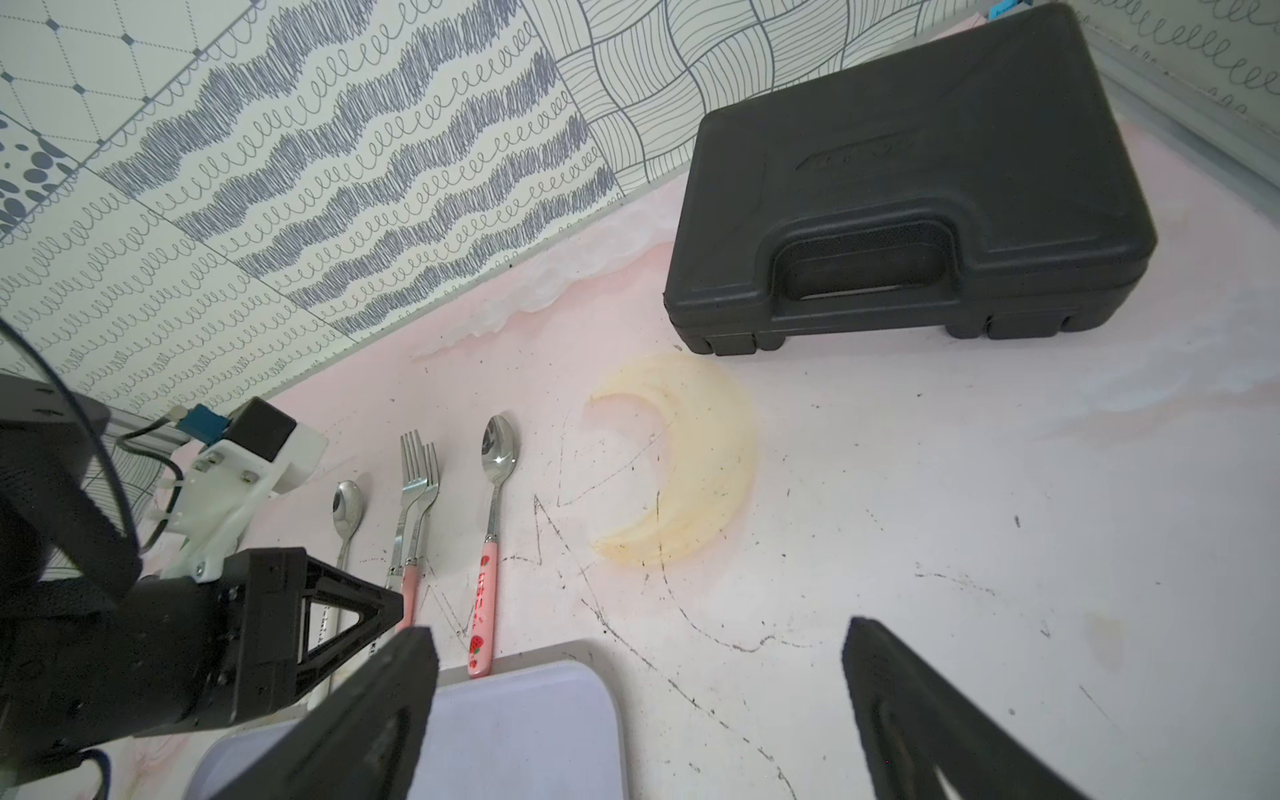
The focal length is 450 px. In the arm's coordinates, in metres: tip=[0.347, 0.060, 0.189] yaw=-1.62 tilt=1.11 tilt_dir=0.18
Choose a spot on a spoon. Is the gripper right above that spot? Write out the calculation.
Spoon: pixel (500, 445)
Where the gripper would land: (780, 690)
Offset right in the picture ≈ -0.197 m
Offset up in the picture ≈ 0.163 m
Picture right, in the arm's axes = (cos(yaw), sin(yaw)) = (cos(-1.62), sin(-1.62)) = (-0.049, -0.999)
Picture up, in the arm's axes = (-sin(yaw), cos(yaw)) = (0.999, -0.049)
Move = offset right · picture right + offset up · picture up = -0.197 · (-0.049, -0.999) + 0.163 · (0.999, -0.049) = (0.172, 0.189) m
Target = tip + move = (0.347, 0.060) + (0.172, 0.189) = (0.519, 0.249) m
Distance to move = √(0.172² + 0.189²) = 0.256 m
Lined up (within 0.02 m)? 0.256 ≥ 0.02, so no
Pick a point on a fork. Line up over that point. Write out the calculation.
Fork: pixel (433, 465)
Where the gripper would land: (780, 690)
Offset right in the picture ≈ -0.283 m
Offset up in the picture ≈ 0.168 m
Picture right, in the arm's axes = (cos(yaw), sin(yaw)) = (cos(-1.62), sin(-1.62)) = (-0.049, -0.999)
Picture up, in the arm's axes = (-sin(yaw), cos(yaw)) = (0.999, -0.049)
Move = offset right · picture right + offset up · picture up = -0.283 · (-0.049, -0.999) + 0.168 · (0.999, -0.049) = (0.182, 0.274) m
Target = tip + move = (0.347, 0.060) + (0.182, 0.274) = (0.529, 0.334) m
Distance to move = √(0.182² + 0.274²) = 0.329 m
Lined up before the move (within 0.02 m)? 0.329 ≥ 0.02, so no
